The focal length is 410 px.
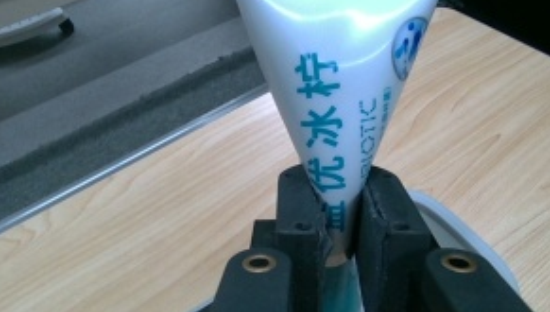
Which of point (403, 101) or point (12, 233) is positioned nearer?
point (12, 233)

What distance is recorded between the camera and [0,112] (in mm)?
1381

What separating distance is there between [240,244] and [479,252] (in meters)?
0.179

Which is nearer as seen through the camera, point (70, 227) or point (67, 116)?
point (70, 227)

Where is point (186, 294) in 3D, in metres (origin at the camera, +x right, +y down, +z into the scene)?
(-0.062, 0.097, 0.285)

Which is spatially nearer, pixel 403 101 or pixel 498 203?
pixel 498 203

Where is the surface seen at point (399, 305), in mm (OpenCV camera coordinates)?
(24, 29, 78)

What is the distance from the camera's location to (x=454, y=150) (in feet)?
1.152

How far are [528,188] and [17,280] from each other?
0.399 m

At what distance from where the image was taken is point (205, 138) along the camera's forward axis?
38.4cm

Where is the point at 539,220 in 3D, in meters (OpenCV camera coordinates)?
(0.200, 0.049, 0.298)

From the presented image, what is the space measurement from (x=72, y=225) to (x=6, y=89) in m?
1.396

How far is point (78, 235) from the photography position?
0.325 m

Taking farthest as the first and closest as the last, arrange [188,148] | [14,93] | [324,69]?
[14,93], [188,148], [324,69]

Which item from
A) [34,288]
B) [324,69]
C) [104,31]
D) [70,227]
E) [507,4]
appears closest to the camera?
[324,69]

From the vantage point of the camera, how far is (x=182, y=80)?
142.1 cm

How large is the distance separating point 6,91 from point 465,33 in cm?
151.7

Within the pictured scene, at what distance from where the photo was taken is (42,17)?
1.536 m

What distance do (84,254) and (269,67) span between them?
29.1 cm

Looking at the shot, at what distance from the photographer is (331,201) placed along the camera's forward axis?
91 millimetres

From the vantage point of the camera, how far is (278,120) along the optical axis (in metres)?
0.393

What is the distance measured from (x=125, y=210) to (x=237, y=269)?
0.961 ft

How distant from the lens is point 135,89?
1.408 metres
